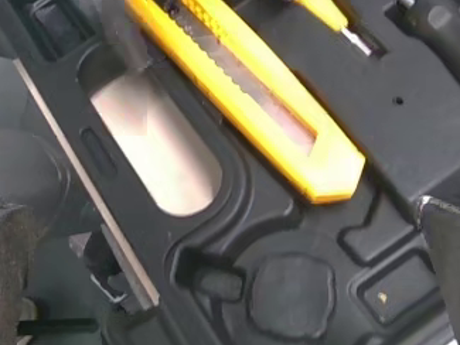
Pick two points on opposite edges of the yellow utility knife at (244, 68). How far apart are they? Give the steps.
True size: about 3.0 cm
Edge pixels: (211, 99), (268, 47)
Apparent size = sqrt((268 - 211)^2 + (99 - 47)^2) = 77 px
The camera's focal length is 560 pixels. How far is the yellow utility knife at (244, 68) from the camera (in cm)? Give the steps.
Depth = focal length * true size / apparent size = 560 * 3.0 / 77 = 21.8 cm
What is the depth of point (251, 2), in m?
0.236
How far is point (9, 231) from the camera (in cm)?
9.1
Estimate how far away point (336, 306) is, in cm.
17.7
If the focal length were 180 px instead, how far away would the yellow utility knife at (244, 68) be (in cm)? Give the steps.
Depth = focal length * true size / apparent size = 180 * 3.0 / 77 = 7.0 cm
